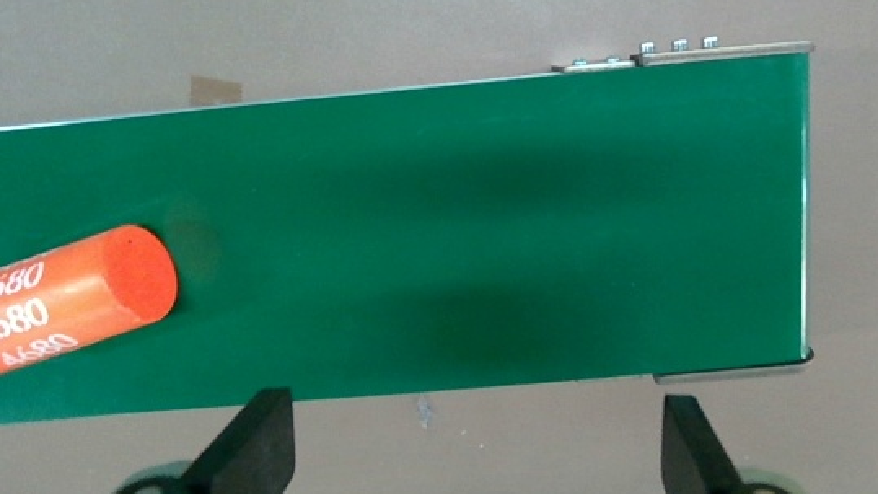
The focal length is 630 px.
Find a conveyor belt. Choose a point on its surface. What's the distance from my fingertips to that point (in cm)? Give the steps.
Where the fingertips would meet: pixel (483, 409), depth: about 16.4 cm
Conveyor belt: pixel (487, 243), depth: about 29.4 cm
Ahead = object depth - fingertip depth = 29.4 - 16.4 = 13.0 cm
Right of the fingertips: about -0.7 cm
Down from the fingertips: about -3.0 cm
Straight-line distance = sqrt(ahead^2 + right^2 + down^2) = sqrt(13.0^2 + (-0.7)^2 + (-3.0)^2) = 13.4 cm
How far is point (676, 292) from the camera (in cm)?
29.9
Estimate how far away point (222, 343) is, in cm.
30.3
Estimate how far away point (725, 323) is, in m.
0.303
